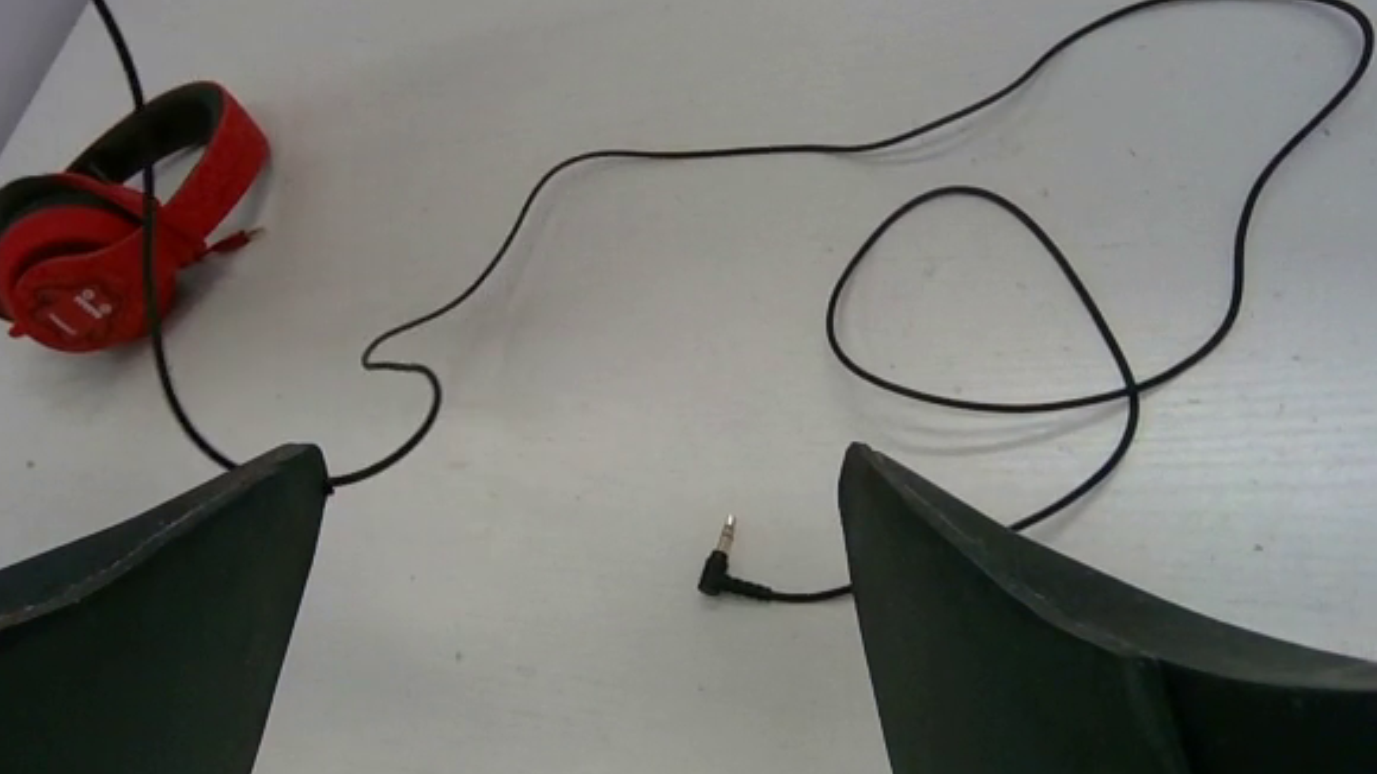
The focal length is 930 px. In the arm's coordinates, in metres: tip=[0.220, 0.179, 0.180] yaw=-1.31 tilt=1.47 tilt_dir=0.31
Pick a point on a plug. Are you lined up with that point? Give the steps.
Plug: at (718, 573)
Where the gripper would land, going straight down: (852, 700)
Offset right in the picture: about -0.037 m
Offset up in the picture: about 0.043 m
Picture right, in the arm's axes = (cos(yaw), sin(yaw)) = (cos(-1.31), sin(-1.31)) = (0.258, -0.966)
Picture up, in the arm's axes = (-sin(yaw), cos(yaw)) = (0.966, 0.258)
Move = offset right * picture right + offset up * picture up = -0.037 * (0.258, -0.966) + 0.043 * (0.966, 0.258) = (0.032, 0.047) m
Goal = tip + move = (0.220, 0.179) + (0.032, 0.047) = (0.252, 0.226) m
Distance to move = sqrt(0.032^2 + 0.047^2) = 0.057 m
Lined up (within 0.02 m)? 0.057 >= 0.02, so no
